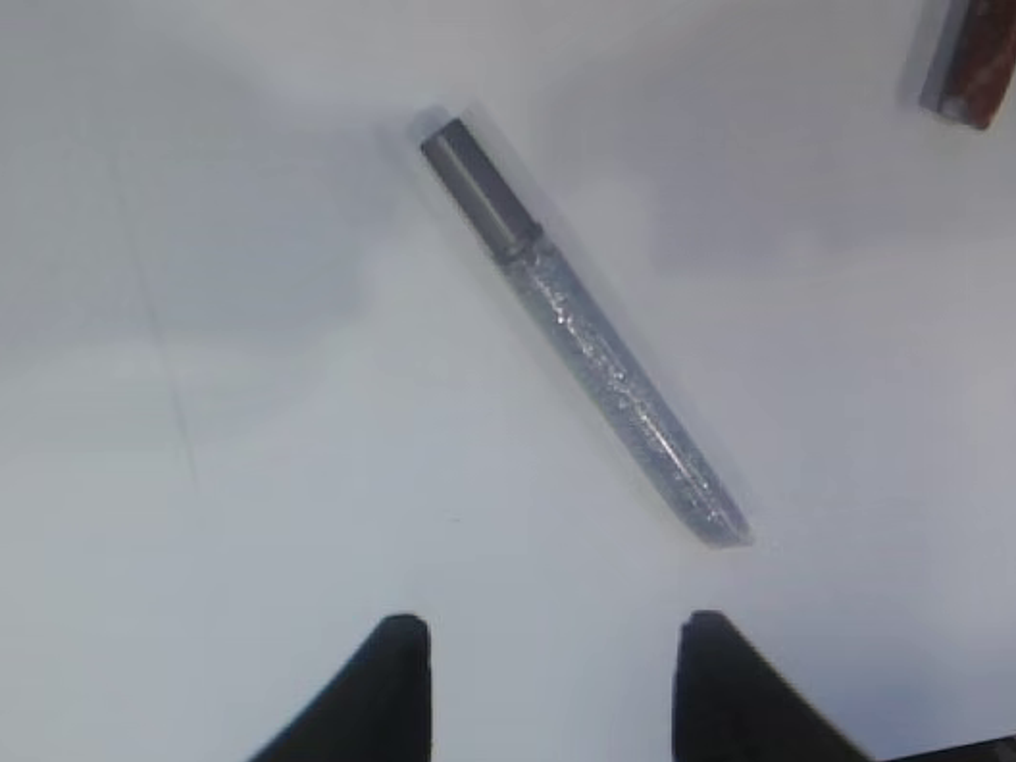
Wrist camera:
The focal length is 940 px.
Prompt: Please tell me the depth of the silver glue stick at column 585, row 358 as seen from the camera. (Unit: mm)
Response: Maybe 232 millimeters.

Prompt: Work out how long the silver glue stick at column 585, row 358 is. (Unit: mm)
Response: Best guess, 129 millimeters.

